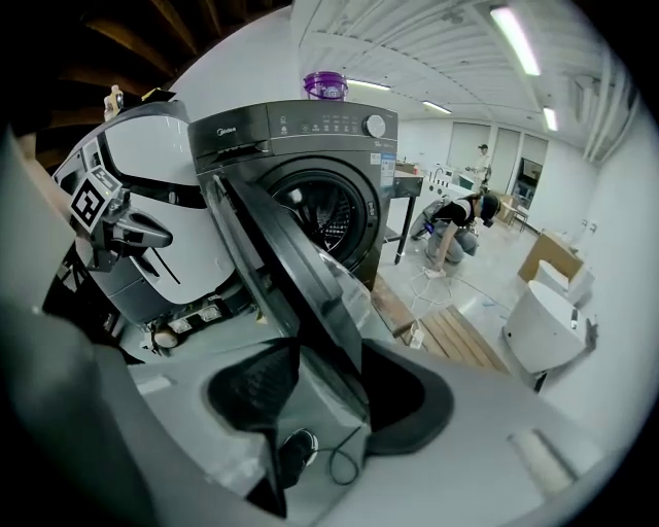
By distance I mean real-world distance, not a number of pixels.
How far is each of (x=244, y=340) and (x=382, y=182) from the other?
36.24 inches

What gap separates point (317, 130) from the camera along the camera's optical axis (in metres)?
0.31

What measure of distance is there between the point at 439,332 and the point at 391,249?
3.228 ft

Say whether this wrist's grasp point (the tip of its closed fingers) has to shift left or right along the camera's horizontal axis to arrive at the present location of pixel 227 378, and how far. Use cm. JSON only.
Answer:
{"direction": "left", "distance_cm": 3.1}

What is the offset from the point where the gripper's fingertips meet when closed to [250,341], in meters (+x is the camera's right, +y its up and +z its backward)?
(-0.395, -0.329, -0.585)

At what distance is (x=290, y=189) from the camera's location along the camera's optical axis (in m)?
0.40

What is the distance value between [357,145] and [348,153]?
37 millimetres

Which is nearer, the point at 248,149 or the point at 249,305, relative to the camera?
the point at 248,149

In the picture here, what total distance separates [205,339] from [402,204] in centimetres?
275.8

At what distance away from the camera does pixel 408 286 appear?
1279 mm

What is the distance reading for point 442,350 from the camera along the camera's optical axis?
2.267 ft

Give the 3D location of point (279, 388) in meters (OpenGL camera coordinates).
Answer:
(-0.029, -0.069, -0.072)

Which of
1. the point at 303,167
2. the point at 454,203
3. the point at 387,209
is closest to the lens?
the point at 303,167

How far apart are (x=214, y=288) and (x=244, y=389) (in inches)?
30.31

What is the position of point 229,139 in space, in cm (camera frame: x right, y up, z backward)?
(-23.6, 29.3, -26.5)

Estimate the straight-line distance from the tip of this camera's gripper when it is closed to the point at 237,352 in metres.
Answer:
0.06

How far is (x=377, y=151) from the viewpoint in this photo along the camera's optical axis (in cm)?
39.5

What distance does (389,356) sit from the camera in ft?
0.22

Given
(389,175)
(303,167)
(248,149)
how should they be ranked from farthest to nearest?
(389,175) > (303,167) > (248,149)

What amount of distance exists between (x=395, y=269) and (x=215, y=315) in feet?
4.82

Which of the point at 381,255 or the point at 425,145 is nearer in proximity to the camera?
the point at 381,255

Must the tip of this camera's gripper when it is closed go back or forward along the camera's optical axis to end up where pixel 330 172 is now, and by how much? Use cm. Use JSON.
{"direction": "forward", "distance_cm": 29.2}

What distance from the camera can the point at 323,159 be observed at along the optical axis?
0.37m

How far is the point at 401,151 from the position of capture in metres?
3.62

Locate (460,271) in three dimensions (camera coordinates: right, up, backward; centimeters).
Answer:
(138.6, -6.2, -138.3)

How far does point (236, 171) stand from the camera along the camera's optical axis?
0.32 m

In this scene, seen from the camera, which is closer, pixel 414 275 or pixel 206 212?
pixel 206 212
